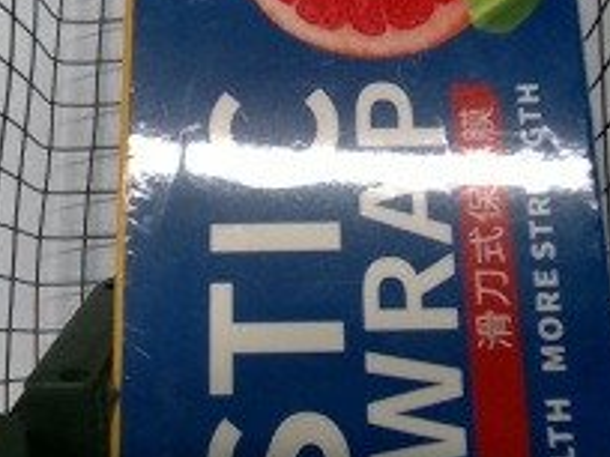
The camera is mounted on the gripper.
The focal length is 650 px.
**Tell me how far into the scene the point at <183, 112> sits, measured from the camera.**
The depth of the point at <183, 112> is 6.1 cm.

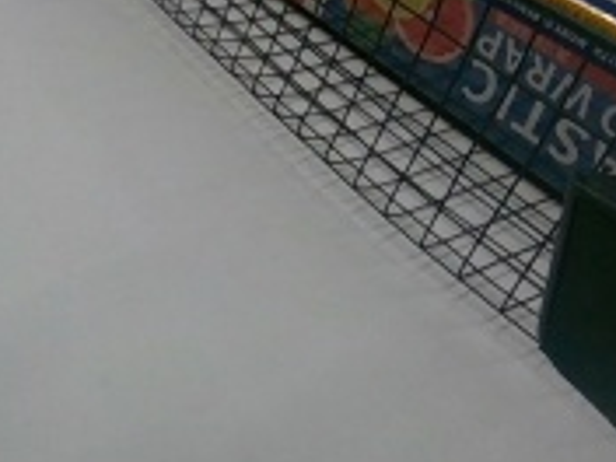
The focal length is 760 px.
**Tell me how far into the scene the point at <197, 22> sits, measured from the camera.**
The depth of the point at <197, 22> is 30.2 cm.

